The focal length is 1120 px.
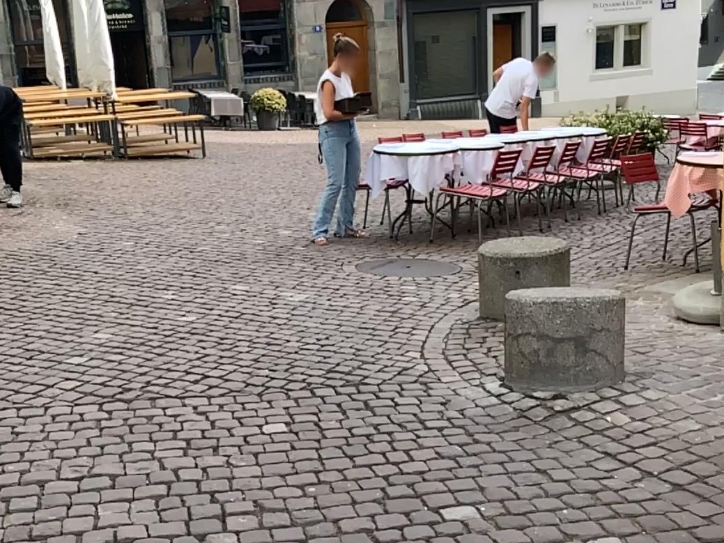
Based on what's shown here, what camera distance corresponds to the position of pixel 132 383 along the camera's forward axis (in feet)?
15.5

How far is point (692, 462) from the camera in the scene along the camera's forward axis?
12.1ft

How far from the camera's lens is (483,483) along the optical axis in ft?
11.7

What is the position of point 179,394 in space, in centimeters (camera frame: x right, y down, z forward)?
(-75, 51, 458)

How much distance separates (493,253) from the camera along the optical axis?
4901mm

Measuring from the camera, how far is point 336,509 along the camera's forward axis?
11.2 feet

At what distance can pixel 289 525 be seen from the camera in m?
3.29

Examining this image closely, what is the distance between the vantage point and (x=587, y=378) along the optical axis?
450 cm

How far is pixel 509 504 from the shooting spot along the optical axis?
3408 mm

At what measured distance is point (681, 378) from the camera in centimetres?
454
